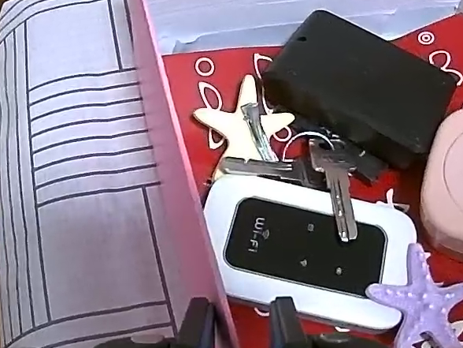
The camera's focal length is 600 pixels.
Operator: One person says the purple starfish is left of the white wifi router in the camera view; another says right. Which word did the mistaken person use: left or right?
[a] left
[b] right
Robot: [a] left
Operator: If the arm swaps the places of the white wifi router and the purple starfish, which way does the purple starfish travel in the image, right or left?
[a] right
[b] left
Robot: [b] left
